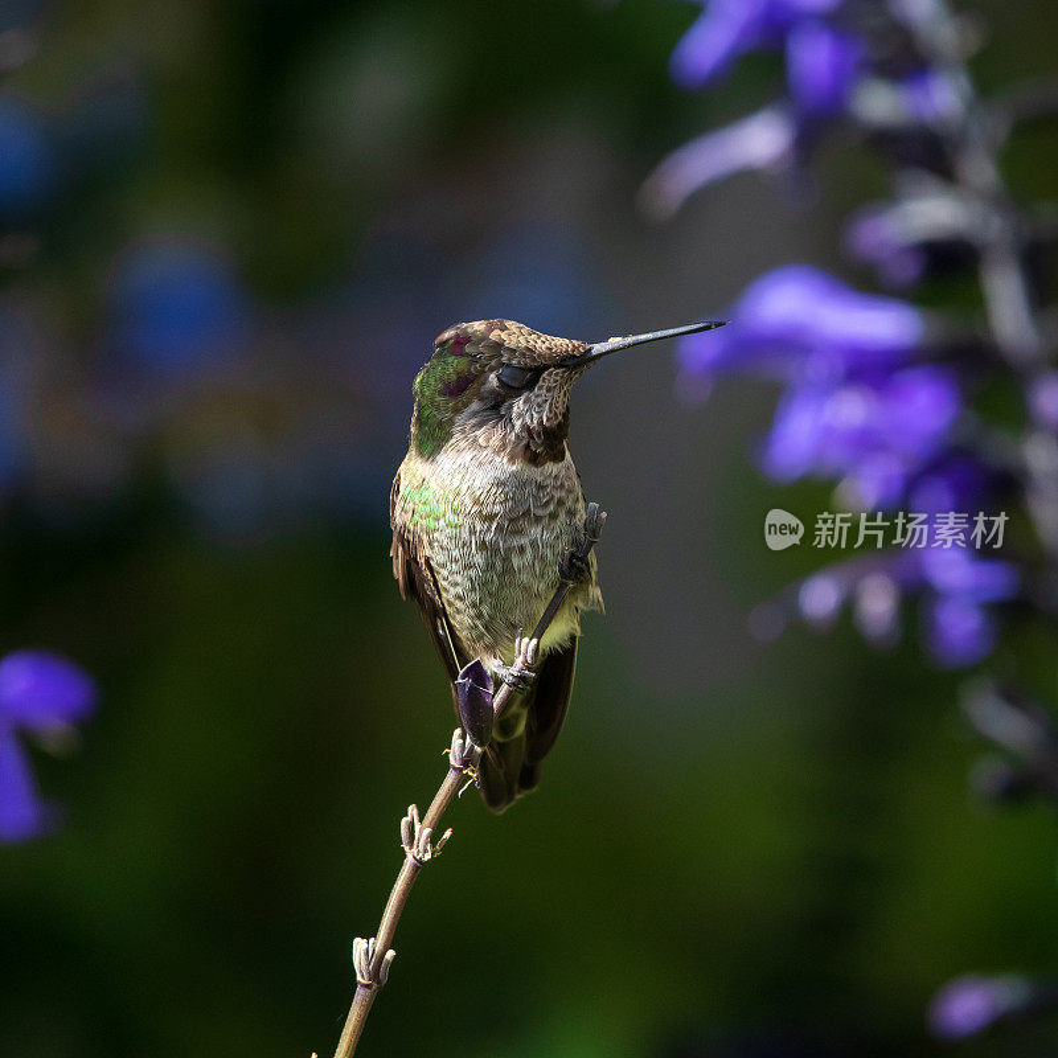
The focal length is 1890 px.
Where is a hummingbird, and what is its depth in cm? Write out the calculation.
Location: (501, 521)
Edges: (497, 319), (501, 811)
Apparent span = √((501 − 497)² + (811 − 319)²) = 492 px
Actual span ≈ 7.0 cm
Distance = focal length × actual span / apparent span = 1890 × 7.0 / 492 = 26.9 cm
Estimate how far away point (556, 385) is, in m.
0.25
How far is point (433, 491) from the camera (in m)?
0.27
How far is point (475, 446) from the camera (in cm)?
26.4
